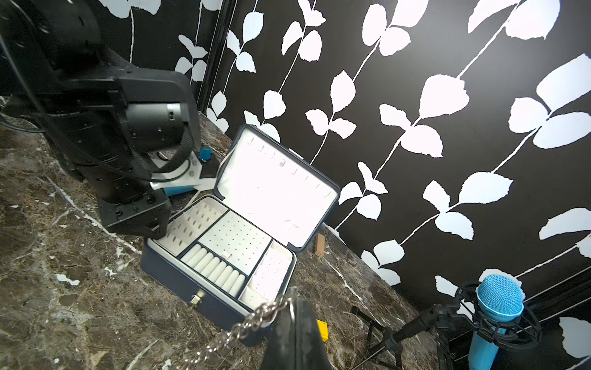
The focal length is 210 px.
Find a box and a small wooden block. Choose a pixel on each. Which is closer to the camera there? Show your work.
Box: pixel (222, 260), depth ≈ 33.1 cm
Small wooden block: pixel (319, 251), depth ≈ 57.4 cm
Compare the depths: 33.1 < 57.4
Closer to the camera: box
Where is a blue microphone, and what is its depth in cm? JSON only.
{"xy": [499, 293], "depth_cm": 28.7}
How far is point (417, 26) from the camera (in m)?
0.495
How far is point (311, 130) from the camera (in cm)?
67.8
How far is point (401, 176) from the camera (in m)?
0.577
